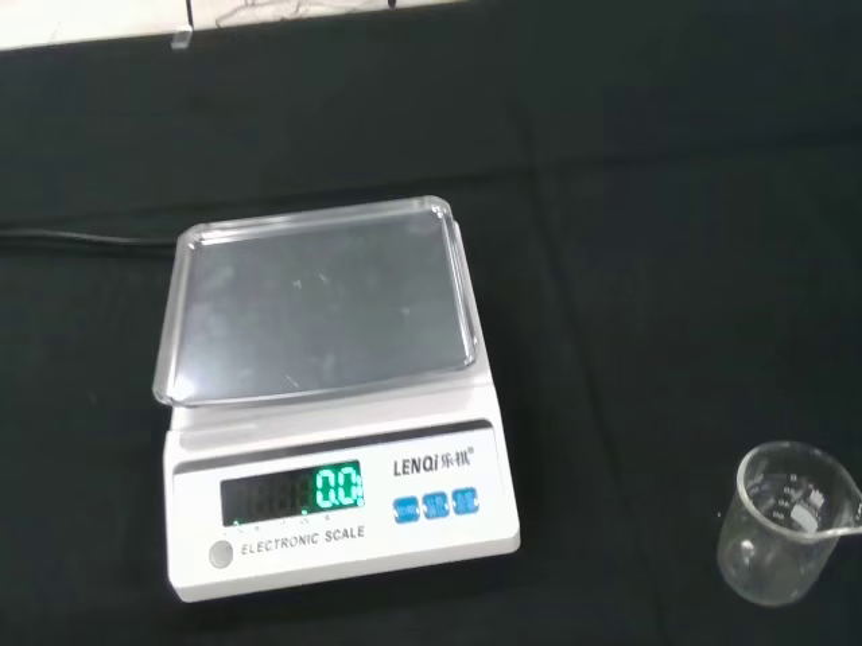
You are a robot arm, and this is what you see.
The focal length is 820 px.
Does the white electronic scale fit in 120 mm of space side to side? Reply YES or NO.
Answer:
NO
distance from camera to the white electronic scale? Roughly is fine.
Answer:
About 471 mm
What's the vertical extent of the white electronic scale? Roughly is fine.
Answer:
About 69 mm
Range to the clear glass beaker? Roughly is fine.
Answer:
About 431 mm
